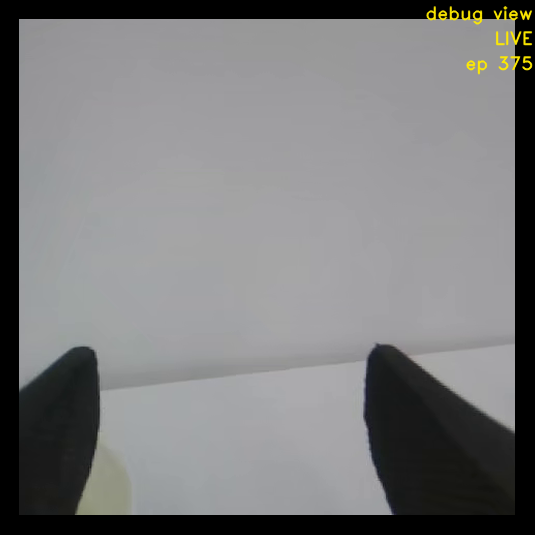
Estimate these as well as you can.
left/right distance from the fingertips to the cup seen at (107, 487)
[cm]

Taken left-right from the claw, the cup seen at (107, 487) is located 5.4 cm to the left.

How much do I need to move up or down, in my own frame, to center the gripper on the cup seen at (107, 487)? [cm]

In end-effector coordinates, the vertical delta from the gripper's pointing axis to the cup seen at (107, 487) is 10.6 cm down.

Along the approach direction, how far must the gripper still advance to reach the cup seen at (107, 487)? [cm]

For the fingertips to be even with the cup seen at (107, 487), the arm must advance 7.2 cm.

